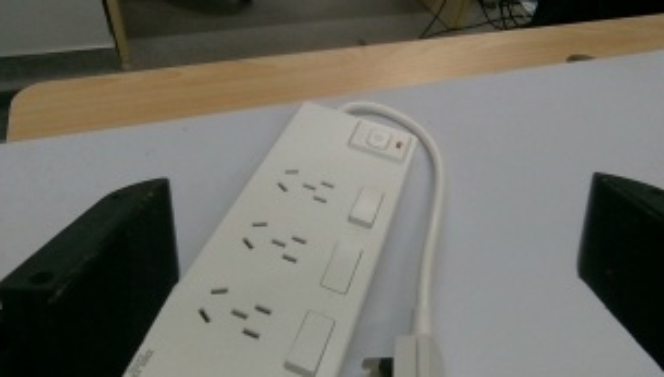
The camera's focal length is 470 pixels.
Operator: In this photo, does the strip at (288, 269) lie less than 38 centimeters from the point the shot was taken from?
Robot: Yes
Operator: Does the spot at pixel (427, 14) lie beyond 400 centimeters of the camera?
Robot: No
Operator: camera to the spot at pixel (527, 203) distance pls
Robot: 32.7 centimeters
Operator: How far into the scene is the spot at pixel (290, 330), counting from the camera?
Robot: 22.0 centimeters
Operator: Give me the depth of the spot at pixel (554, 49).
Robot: 52.2 centimeters
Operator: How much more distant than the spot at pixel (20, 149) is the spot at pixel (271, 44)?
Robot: 123.8 centimeters
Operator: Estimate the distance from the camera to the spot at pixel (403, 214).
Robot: 30.8 centimeters
